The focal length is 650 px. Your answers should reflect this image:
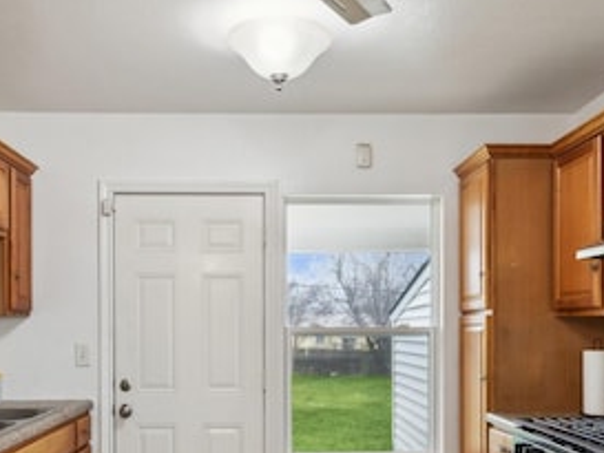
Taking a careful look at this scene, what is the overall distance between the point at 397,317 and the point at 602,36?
1.71 m

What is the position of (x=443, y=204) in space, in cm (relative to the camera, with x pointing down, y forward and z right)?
(-10, 369, 78)

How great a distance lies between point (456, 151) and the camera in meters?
3.74

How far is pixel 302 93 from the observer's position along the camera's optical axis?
11.2ft

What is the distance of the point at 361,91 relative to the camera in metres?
3.38

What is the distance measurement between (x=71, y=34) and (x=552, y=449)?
243 centimetres

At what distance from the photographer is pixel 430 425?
3.58 meters

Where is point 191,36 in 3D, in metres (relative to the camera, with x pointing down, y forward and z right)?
(-0.75, 2.74, -0.45)

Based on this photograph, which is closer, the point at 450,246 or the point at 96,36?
the point at 96,36

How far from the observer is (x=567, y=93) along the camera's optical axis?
3.48m

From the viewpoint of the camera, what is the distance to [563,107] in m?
3.69

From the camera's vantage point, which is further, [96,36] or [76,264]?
[76,264]

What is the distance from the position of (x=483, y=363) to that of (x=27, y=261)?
7.94 feet

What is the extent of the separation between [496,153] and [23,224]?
2.43m

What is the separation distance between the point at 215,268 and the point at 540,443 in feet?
6.31

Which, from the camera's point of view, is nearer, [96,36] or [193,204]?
[96,36]

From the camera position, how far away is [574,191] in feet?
9.92

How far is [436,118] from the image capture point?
3.75m

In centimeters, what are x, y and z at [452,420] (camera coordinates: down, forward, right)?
(108, 351, 83)

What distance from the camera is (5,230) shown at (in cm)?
319

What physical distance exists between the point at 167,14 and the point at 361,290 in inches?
73.2
